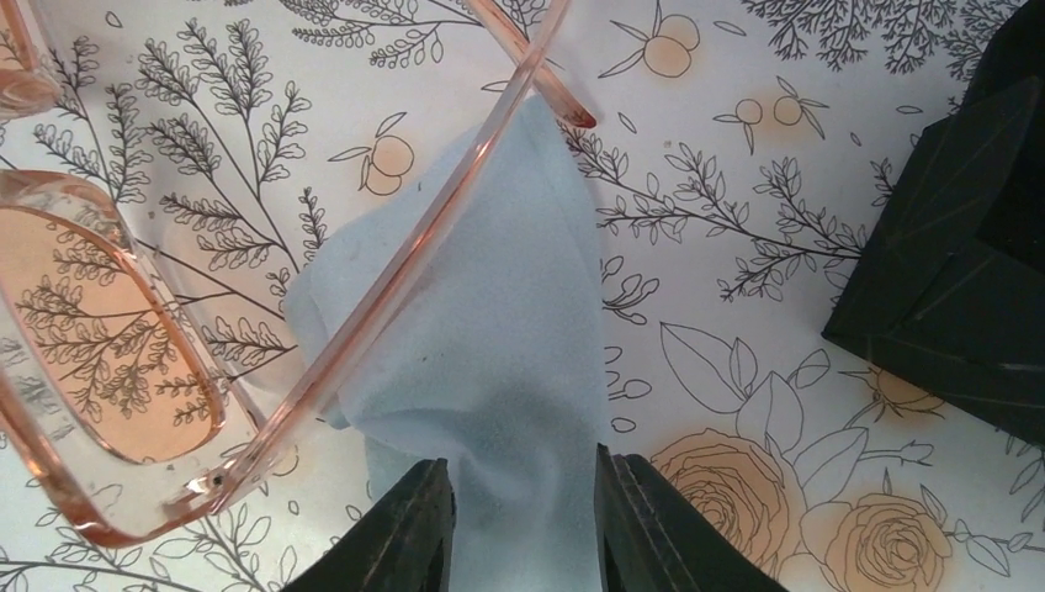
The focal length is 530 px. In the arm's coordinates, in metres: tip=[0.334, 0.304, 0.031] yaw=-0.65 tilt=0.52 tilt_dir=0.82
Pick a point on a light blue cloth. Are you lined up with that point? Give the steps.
Light blue cloth: at (477, 391)
Going straight down, the gripper lands at: (532, 468)
Gap right in the image ~ -0.011 m
Gap up in the image ~ 0.016 m
Image right, in the arm's axes = (cos(yaw), sin(yaw)) = (cos(-0.65), sin(-0.65)) = (0.796, -0.605)
Image up, in the arm's axes = (-sin(yaw), cos(yaw)) = (0.605, 0.796)
Move = gap right * image right + gap up * image up = -0.011 * (0.796, -0.605) + 0.016 * (0.605, 0.796) = (0.001, 0.019) m
New position = tip + move = (0.334, 0.304) + (0.001, 0.019) = (0.335, 0.323) m
Length of the move = sqrt(0.001**2 + 0.019**2) = 0.019 m
Lined up (within 0.02 m)? 0.019 < 0.02, so yes
